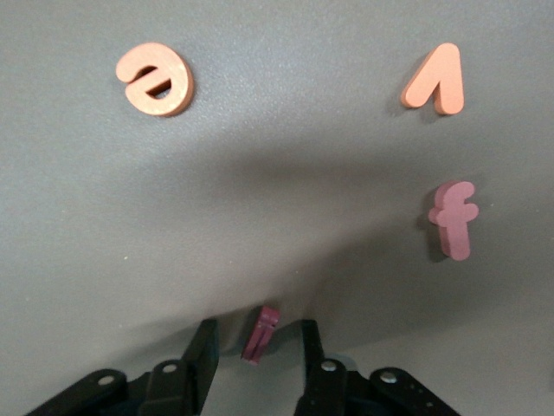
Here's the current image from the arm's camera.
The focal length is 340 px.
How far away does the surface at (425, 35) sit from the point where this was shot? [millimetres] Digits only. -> 127
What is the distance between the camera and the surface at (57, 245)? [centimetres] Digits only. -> 14.4
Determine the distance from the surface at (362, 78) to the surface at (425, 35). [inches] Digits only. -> 1.1
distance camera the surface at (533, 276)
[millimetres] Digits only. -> 150
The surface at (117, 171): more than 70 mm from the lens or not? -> Yes
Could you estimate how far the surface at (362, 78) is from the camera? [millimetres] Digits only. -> 131
